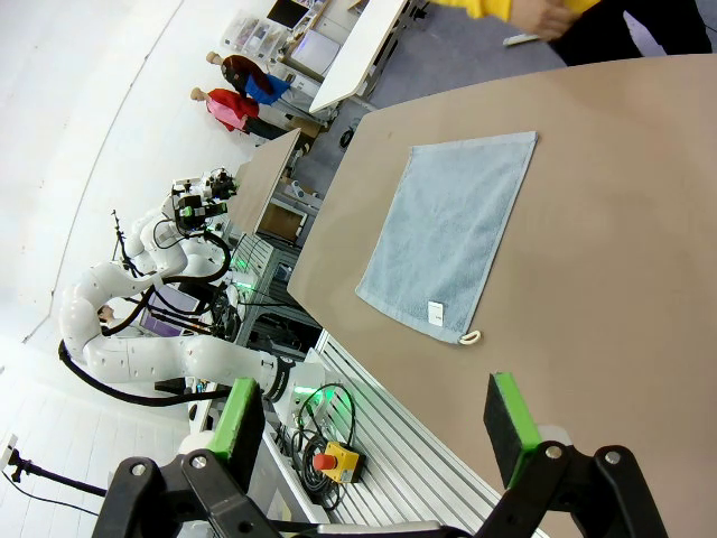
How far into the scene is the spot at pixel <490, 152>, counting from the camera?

Approximately 63.8 cm

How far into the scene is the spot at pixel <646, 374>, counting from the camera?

Approximately 31.9 cm

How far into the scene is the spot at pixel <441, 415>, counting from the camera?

Approximately 53.2 cm

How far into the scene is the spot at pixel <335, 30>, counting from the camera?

Approximately 405.4 cm

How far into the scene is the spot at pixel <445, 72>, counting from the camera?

Approximately 270.9 cm

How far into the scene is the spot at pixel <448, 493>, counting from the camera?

Approximately 61.9 cm

